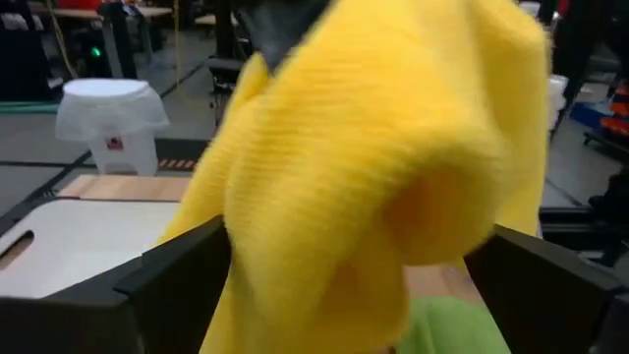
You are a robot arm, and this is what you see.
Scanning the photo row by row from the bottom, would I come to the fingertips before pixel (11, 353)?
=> No.
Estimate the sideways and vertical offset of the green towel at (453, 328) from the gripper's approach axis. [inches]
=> Shift 4.6 in to the right and 6.9 in down.
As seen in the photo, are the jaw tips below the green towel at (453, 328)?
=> No.
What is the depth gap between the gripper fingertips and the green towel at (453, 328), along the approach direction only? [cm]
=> About 13.5 cm along the axis.
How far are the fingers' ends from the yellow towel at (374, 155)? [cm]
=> It measures 5.1 cm.
